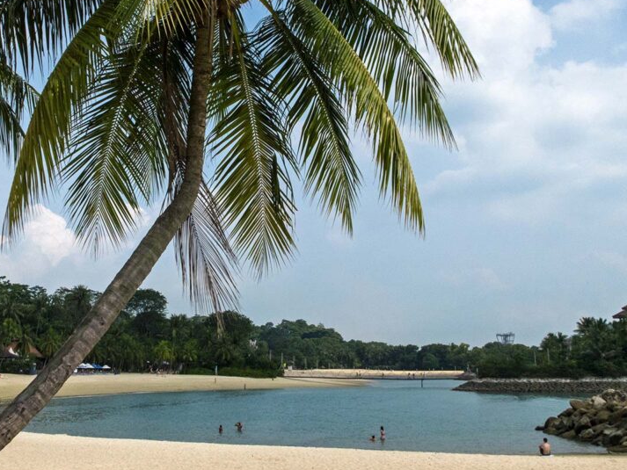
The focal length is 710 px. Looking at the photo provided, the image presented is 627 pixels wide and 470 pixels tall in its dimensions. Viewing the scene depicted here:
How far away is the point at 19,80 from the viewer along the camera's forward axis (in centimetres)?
590

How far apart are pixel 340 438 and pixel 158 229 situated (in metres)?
25.8

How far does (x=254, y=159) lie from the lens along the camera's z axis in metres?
5.89

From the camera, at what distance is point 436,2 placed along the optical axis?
490 cm

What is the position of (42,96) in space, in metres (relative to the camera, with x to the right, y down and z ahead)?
(-1.76, -0.90, 4.42)

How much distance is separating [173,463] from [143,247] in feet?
29.3

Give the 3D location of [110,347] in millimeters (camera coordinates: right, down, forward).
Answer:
(-22796, 12595, 77996)

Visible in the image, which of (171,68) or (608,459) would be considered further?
(608,459)

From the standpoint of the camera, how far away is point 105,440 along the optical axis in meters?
16.9

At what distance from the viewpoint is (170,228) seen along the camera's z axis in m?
4.77

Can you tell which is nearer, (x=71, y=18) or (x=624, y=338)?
(x=71, y=18)

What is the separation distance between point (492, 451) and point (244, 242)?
19897 mm

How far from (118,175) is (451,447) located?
22.7 m

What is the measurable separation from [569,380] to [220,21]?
78050mm

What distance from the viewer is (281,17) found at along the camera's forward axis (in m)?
5.70

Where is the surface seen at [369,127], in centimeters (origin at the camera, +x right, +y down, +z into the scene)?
(39, -75, 496)

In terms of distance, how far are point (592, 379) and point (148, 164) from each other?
78.4m

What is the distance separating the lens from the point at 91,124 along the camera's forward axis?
17.8 feet

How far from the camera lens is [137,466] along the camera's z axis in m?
12.0

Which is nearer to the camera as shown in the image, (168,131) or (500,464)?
(168,131)

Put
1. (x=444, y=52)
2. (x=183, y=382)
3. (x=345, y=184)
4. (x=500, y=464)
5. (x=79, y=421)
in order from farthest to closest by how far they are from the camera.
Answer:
(x=183, y=382)
(x=79, y=421)
(x=500, y=464)
(x=345, y=184)
(x=444, y=52)

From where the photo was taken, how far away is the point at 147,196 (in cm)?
610

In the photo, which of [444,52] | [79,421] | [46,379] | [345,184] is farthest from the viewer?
[79,421]
